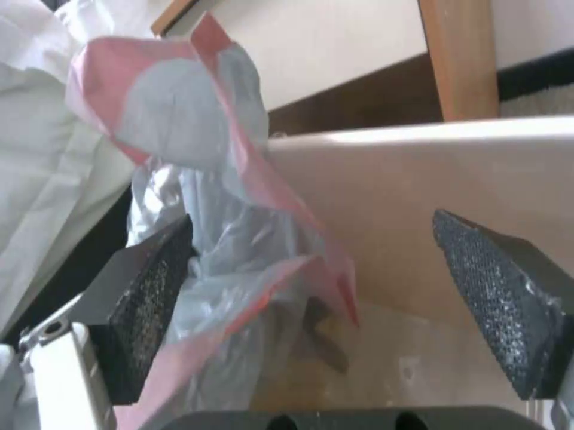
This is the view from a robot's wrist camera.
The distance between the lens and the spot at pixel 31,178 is 368 millimeters.
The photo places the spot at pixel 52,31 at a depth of 367 millimeters.
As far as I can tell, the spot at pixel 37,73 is 348 millimeters from the camera.
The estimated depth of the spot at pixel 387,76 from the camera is 333 millimeters.
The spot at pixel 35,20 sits 354 millimeters from the camera.
